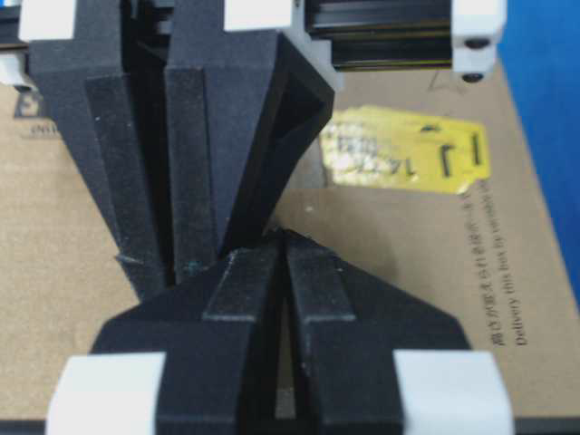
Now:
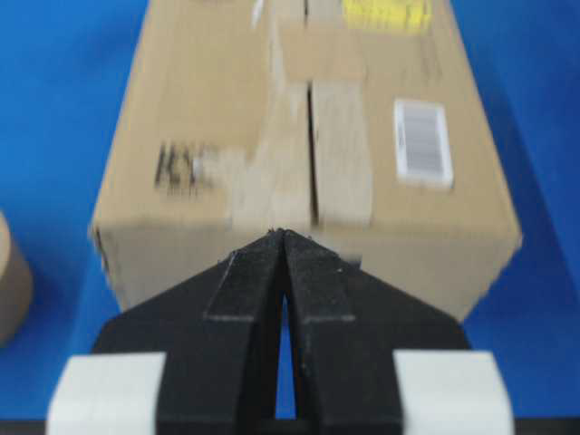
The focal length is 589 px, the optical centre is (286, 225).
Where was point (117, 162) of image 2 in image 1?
out of view
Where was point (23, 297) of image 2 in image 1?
out of view
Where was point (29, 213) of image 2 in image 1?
out of view
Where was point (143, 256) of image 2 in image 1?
out of view
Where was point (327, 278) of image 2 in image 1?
on the gripper
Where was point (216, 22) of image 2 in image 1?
[60, 228]
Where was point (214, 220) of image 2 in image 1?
out of view
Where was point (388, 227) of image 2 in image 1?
out of view
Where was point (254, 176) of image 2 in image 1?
out of view
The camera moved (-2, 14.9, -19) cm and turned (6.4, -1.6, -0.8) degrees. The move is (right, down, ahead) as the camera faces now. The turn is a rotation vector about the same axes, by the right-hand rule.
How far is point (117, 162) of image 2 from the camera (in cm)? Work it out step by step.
Match in image 1: out of view, so can't triangulate
Depth: about 29.5 cm
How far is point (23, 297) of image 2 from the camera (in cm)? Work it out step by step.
Match in image 1: out of view, so can't triangulate
Depth: about 35.0 cm
